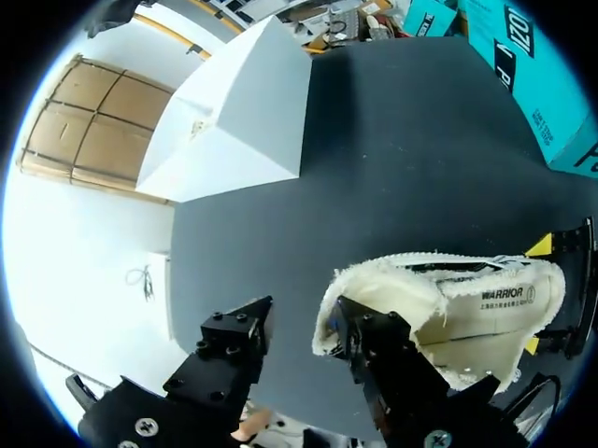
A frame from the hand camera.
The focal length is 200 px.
Input: Depth of the spot at pixel (208, 242) from the viewer (cm)?
Output: The range from the camera to the spot at pixel (208, 242) is 34.6 centimetres.
Input: Depth of the spot at pixel (298, 262) from the viewer (cm)?
Output: The range from the camera to the spot at pixel (298, 262) is 24.4 centimetres.
Input: Depth of the spot at pixel (325, 254) from the viewer (cm)?
Output: The range from the camera to the spot at pixel (325, 254) is 22.7 centimetres.
Input: Depth of the spot at pixel (261, 391) from the viewer (cm)?
Output: The range from the camera to the spot at pixel (261, 391) is 24.4 centimetres.
Input: Depth of the spot at pixel (169, 217) from the viewer (cm)?
Output: The range from the camera to the spot at pixel (169, 217) is 109.1 centimetres.
Input: Depth of the spot at pixel (310, 83) from the viewer (cm)?
Output: The range from the camera to the spot at pixel (310, 83) is 28.2 centimetres.
